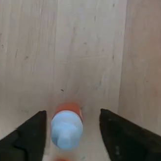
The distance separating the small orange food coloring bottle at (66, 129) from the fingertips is 0.034 metres.
